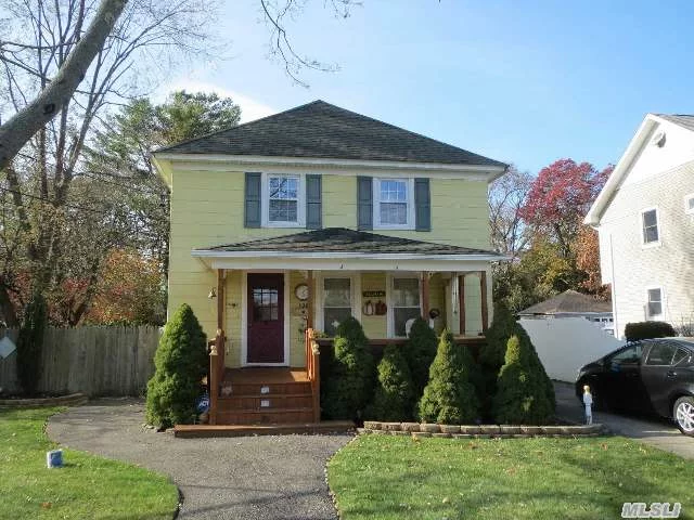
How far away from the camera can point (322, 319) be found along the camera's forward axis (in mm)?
13109

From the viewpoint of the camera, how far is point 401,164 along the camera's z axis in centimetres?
1361

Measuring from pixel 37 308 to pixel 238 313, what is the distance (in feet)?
17.2

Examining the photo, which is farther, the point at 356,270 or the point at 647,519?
the point at 356,270

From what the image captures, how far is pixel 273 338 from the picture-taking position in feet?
42.2

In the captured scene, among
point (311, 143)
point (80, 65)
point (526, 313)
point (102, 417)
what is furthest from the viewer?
point (526, 313)

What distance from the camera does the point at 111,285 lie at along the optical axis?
20875 mm

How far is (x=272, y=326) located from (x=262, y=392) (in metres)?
3.01

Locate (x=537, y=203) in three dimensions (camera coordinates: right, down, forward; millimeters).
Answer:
(12954, -3875, 38375)

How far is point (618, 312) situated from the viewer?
2131 cm

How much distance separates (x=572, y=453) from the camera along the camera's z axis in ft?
24.2

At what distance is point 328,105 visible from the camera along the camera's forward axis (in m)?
16.3

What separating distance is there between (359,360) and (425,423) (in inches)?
62.5

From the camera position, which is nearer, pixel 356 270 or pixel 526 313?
pixel 356 270

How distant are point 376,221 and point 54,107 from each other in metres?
9.88

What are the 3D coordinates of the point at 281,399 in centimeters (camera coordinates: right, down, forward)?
(-115, 245, 991)

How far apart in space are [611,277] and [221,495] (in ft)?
65.0

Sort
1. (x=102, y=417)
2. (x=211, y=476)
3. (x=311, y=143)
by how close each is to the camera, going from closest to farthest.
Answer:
(x=211, y=476), (x=102, y=417), (x=311, y=143)

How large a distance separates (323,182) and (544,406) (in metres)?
7.25

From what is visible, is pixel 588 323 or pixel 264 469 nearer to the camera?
pixel 264 469

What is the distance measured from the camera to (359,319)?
13.2m

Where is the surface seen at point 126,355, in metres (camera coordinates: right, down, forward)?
(-5.62, 2.44, 14.36)

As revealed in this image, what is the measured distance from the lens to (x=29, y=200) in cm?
1812
